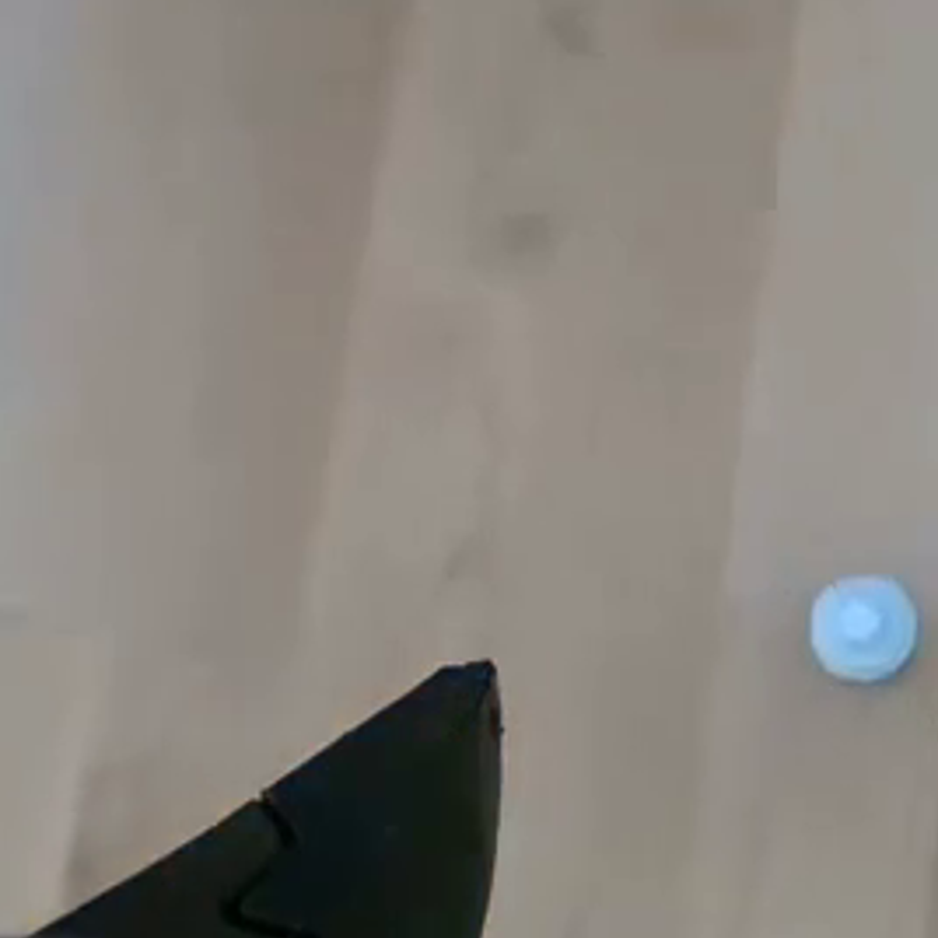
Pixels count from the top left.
**Looking at the picture, what's the actual width of the thing at column 862, row 628? Use a full sentence.**
From the image, the width of the thing at column 862, row 628 is estimated at 0.7 inches.

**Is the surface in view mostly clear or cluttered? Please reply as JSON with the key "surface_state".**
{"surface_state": "mostly clear"}

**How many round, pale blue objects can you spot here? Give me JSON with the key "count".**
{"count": 1}

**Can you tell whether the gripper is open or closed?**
Can't tell; only one black part shows

